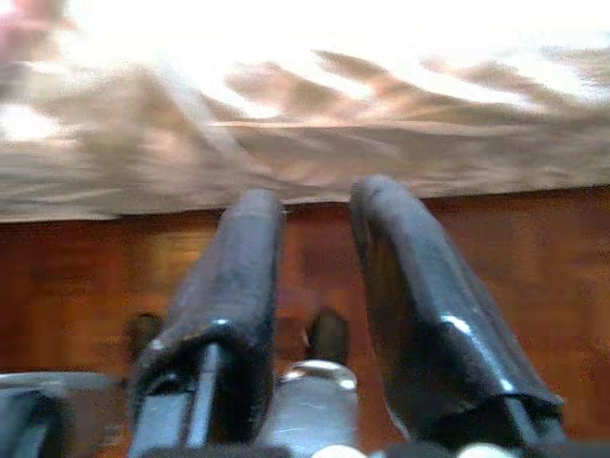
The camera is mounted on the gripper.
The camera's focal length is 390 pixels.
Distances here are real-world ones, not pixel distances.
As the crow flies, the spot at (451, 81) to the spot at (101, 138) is 338 millimeters.
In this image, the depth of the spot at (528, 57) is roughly 348 millimeters.
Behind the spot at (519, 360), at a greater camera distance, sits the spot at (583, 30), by 275 millimeters.
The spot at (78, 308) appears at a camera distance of 849 millimeters.
